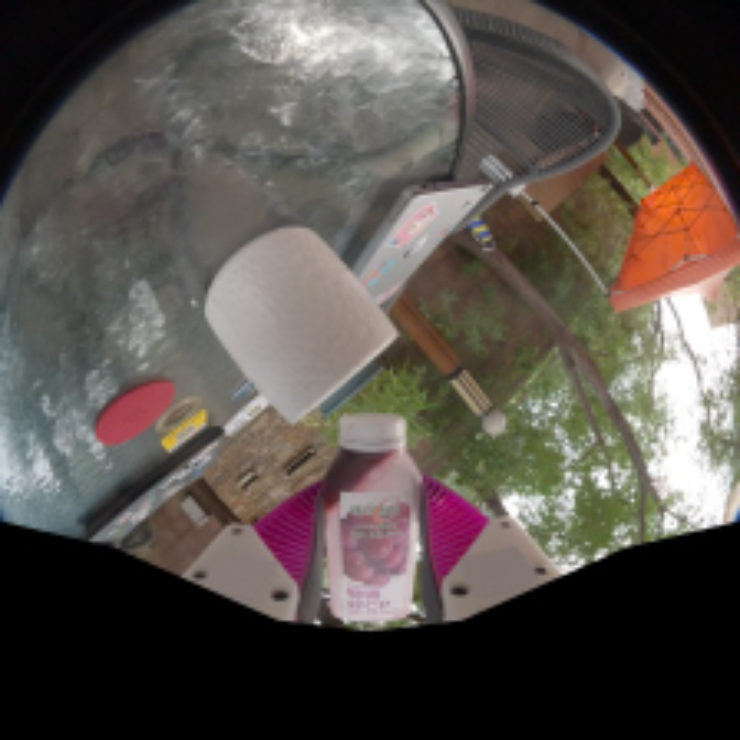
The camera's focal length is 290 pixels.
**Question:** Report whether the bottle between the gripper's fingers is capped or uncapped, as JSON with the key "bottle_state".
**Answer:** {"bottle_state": "capped"}

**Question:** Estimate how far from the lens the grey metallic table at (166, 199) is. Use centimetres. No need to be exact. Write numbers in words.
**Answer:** Eight centimetres

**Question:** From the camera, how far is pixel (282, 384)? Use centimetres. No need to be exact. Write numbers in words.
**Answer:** Sixteen centimetres

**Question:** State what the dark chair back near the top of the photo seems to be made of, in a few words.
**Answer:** Dark woven mesh

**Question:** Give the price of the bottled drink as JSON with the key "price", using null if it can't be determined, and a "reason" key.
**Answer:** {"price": null, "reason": "The photo doesn't show what the drink cost."}

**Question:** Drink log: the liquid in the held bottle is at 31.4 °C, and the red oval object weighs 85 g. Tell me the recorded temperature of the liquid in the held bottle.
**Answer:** The liquid in the held bottle is recorded at 31.4 °C.

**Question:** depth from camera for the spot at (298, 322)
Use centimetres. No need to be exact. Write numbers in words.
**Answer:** Fifteen centimetres

